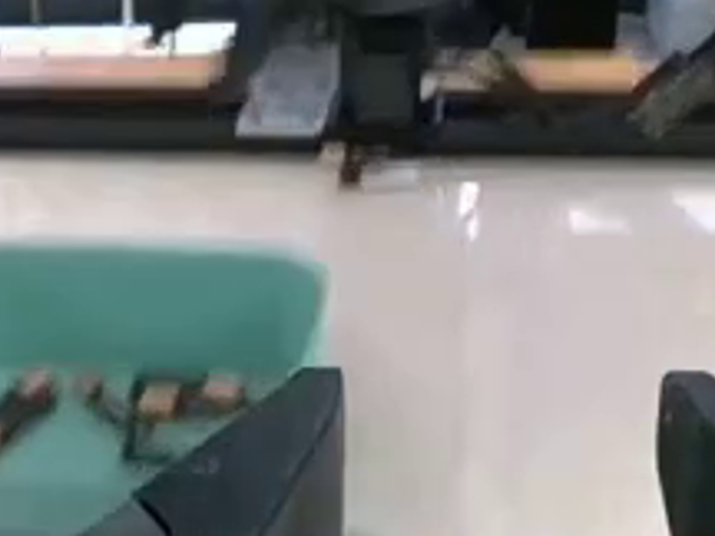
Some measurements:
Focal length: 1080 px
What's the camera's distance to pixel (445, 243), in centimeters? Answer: 52.7
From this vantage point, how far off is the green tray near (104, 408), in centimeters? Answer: 41.6
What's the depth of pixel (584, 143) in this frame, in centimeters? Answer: 59.6
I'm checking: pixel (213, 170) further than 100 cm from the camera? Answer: No
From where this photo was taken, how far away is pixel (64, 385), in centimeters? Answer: 43.1
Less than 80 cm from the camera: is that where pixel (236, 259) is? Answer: Yes
